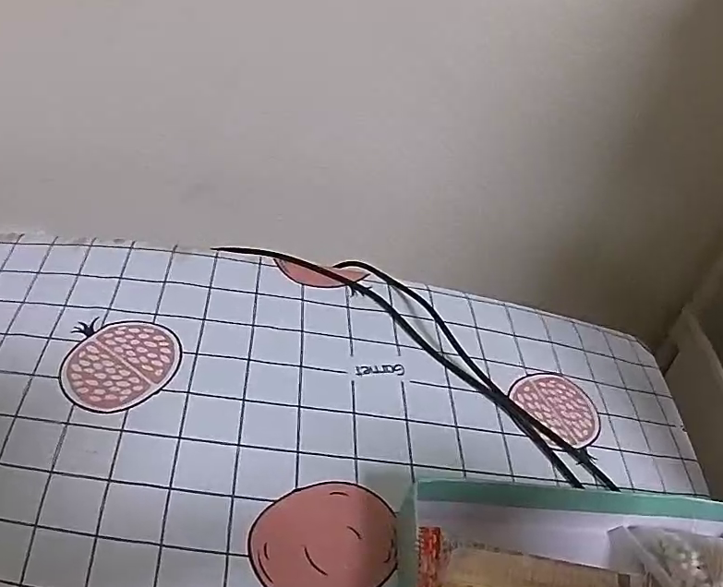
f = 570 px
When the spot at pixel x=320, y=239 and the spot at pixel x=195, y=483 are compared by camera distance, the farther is the spot at pixel x=320, y=239.
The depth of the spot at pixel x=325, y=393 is 30.4 cm.
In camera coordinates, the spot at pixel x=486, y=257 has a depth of 47.6 cm.
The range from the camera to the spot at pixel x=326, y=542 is 23.4 cm.
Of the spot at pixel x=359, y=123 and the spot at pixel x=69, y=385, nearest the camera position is the spot at pixel x=69, y=385.
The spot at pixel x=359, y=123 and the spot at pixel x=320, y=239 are 10.5 cm apart.
